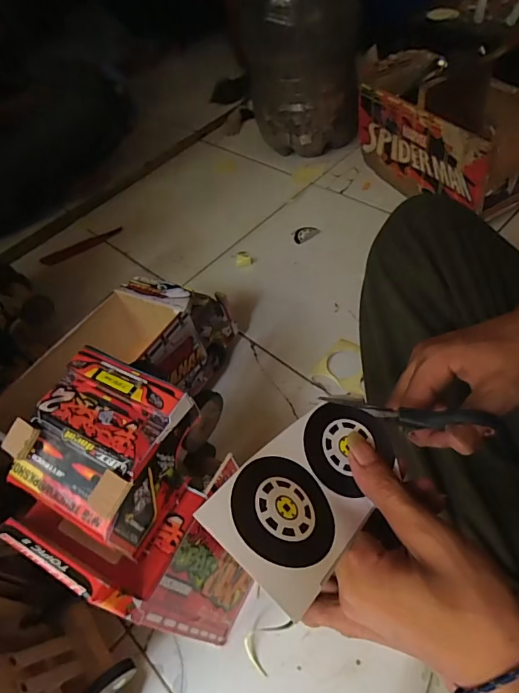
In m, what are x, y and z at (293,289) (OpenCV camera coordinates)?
(0.062, -0.103, 0.804)

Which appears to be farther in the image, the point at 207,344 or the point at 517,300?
the point at 207,344

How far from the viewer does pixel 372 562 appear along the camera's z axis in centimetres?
21.6

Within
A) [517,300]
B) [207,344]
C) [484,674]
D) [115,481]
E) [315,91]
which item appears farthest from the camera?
[315,91]

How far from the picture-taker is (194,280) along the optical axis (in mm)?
847

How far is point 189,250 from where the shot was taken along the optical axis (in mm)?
918

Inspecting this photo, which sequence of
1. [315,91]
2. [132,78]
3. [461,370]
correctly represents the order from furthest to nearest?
[132,78]
[315,91]
[461,370]

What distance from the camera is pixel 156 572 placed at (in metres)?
0.319

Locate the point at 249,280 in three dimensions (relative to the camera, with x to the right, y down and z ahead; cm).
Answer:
(-1.7, -12.1, 82.7)

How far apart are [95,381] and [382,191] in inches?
31.09

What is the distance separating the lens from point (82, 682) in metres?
0.423

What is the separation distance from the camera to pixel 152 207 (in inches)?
38.68

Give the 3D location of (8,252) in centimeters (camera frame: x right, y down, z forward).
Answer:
(-51.9, -19.3, 94.7)

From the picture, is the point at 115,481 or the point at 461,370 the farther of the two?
the point at 461,370

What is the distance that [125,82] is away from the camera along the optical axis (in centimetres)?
118.1

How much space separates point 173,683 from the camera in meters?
0.474

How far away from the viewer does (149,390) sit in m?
0.300

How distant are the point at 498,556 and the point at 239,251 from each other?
67.7 centimetres

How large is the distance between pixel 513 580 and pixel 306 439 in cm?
26.5

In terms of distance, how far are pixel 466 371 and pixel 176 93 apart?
3.862 ft

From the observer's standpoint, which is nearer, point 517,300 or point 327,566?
point 327,566

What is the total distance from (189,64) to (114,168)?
1.252 ft

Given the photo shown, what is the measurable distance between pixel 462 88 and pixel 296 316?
48.6cm
